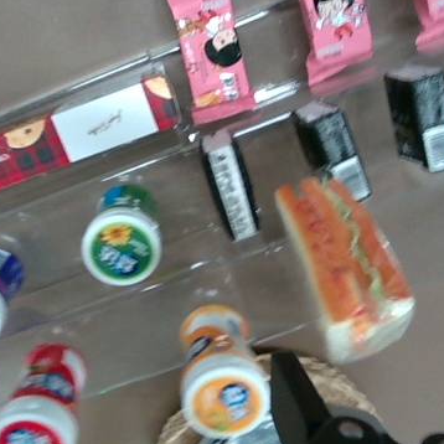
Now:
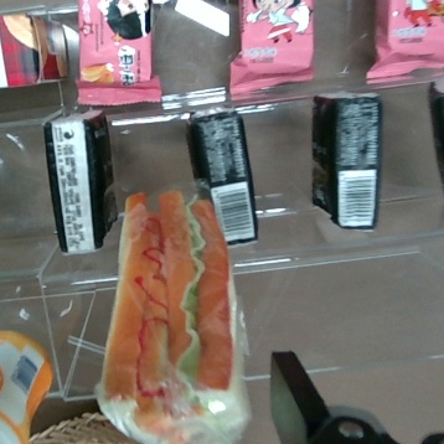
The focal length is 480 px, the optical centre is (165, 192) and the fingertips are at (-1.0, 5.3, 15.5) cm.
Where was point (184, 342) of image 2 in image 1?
[366, 277]
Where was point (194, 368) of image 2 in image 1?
[381, 290]
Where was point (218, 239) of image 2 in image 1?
[357, 204]
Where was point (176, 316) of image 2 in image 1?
[353, 263]
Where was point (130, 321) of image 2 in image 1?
[323, 274]
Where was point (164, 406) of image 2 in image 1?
[366, 319]
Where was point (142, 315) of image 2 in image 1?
[328, 268]
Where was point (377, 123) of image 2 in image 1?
out of view
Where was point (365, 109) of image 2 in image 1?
[434, 82]
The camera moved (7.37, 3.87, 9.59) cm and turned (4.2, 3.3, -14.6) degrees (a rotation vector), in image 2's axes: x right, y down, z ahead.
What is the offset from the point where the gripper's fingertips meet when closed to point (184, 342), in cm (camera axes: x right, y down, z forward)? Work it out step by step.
In image 1: (366, 277)
Lens distortion: small
Without the rotation = (366, 277) rotated by (-4.2, -3.3, 14.6) degrees = (306, 356)
Parallax in x = 306 - 184 = 122 px
Pixels from centre = 306 - 165 = 141 px
Depth = (focal length * move right - pixels from centre * move ahead) / parallax = (480 * 7.37 - 141 * 9.59) / 122 = (3537.6 - 1352.19) / 122 = 2185.41 / 122 = 17.9 cm
Right of the camera = (x - centre x) * depth / focal length = (184 - 165) * 17.9 / 480 = 0.7 cm
Down from the camera = (y - centre y) * depth / focal length = (342 - 192) * 17.9 / 480 = 5.6 cm
Offset = (right, down, depth) - fingertips = (0.7, 5.6, 17.9) - (-1.0, 5.3, 15.5) = (1.7, 0.3, 2.4) cm
Between the fingers? no
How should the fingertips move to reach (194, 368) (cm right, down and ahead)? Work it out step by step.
In image 1: (381, 290)
Lens distortion: small
Without the rotation = (381, 290) rotated by (-4.2, -3.3, 14.6) degrees = (317, 373)
Parallax in x = 317 - 194 = 123 px
Pixels from centre = 317 - 165 = 152 px
Depth = (focal length * move right - pixels from centre * move ahead) / parallax = (480 * 7.37 - 152 * 9.59) / 123 = (3537.6 - 1457.68) / 123 = 2079.92 / 123 = 16.9 cm
Right of the camera = (x - centre x) * depth / focal length = (194 - 165) * 16.9 / 480 = 1.0 cm
Down from the camera = (y - centre y) * depth / focal length = (368 - 192) * 16.9 / 480 = 6.2 cm
Offset = (right, down, depth) - fingertips = (1.0, 6.2, 16.9) - (-1.0, 5.3, 15.5) = (2.0, 0.9, 1.4) cm
Between the fingers? maybe
